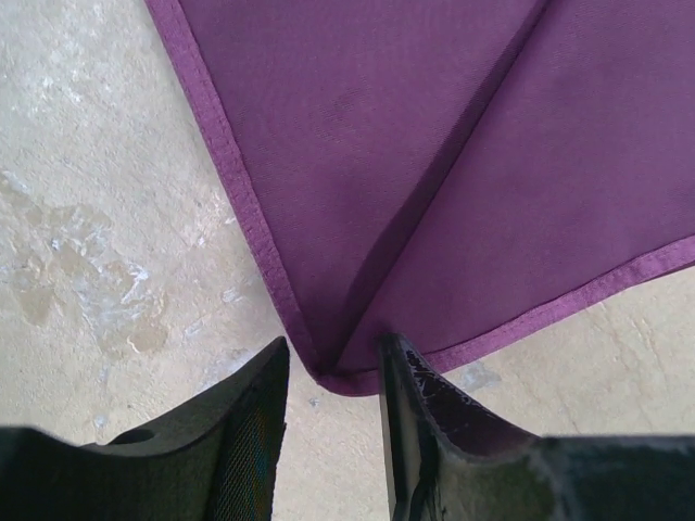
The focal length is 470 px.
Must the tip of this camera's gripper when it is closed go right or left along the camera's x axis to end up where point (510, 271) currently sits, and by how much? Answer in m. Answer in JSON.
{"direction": "right", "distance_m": 0.058}

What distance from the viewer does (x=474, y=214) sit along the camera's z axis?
0.150 m

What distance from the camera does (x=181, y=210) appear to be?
14.9 cm

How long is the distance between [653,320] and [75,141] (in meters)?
0.217

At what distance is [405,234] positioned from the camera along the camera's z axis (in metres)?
0.154

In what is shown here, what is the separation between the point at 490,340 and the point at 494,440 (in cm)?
10.0

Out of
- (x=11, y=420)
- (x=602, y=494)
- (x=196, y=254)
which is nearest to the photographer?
(x=602, y=494)

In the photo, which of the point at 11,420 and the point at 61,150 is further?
the point at 11,420

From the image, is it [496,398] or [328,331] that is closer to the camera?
[328,331]

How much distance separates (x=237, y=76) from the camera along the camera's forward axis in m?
0.130

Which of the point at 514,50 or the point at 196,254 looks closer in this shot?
the point at 514,50

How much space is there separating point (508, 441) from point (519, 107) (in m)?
0.104

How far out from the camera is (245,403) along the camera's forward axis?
0.092m

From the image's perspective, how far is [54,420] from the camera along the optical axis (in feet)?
0.584

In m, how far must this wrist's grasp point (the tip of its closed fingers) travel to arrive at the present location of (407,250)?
0.037

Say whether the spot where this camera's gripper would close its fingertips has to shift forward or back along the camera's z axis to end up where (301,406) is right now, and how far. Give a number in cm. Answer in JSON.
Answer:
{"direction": "forward", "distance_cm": 3.8}

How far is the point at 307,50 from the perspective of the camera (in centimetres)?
13.0

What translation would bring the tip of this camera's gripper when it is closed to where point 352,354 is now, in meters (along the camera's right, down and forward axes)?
(0.004, 0.007, 0.017)

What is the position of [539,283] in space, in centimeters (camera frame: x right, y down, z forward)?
(6.7, 0.8, 16.0)

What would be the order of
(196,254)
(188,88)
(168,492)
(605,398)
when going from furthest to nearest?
(605,398), (196,254), (188,88), (168,492)

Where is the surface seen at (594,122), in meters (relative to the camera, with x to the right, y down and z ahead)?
(0.077, -0.043, 0.142)

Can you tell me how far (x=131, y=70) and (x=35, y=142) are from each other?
0.118ft

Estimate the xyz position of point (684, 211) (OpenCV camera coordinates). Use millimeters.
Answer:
(115, -17, 154)

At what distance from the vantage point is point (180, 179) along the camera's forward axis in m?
0.145

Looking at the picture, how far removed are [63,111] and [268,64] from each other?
6.0 cm

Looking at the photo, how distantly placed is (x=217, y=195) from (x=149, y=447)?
0.096 m

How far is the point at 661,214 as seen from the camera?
0.154 metres
